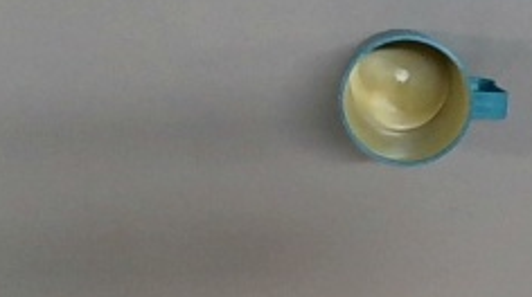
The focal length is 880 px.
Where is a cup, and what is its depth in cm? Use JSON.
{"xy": [411, 102], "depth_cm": 63.0}
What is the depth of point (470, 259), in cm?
65.8
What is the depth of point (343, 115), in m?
0.613
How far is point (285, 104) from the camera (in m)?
0.639
